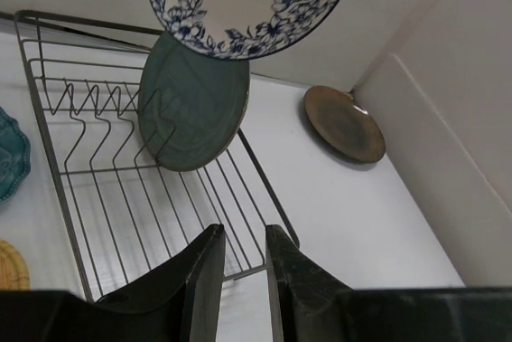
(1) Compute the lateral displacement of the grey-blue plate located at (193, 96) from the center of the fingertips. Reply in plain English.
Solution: 77mm to the left to line up with the grey-blue plate located at (193, 96).
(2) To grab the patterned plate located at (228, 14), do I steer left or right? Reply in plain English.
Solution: Left!
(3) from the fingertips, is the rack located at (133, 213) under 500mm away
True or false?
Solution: true
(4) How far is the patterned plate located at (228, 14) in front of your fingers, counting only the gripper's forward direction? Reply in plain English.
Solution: About 264mm along the axis.
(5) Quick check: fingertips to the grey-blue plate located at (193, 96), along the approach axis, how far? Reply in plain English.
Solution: 312mm more.
